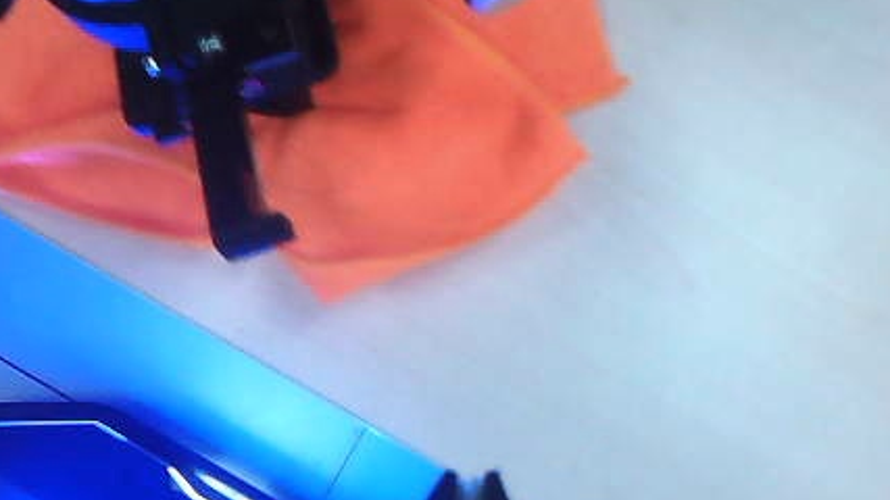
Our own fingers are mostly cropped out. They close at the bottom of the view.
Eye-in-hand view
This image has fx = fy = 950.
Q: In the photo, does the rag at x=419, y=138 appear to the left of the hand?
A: yep
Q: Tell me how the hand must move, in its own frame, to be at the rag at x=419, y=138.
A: 4.4 cm left, 10.0 cm down, 21.8 cm forward
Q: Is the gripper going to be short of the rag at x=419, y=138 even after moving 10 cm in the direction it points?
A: yep
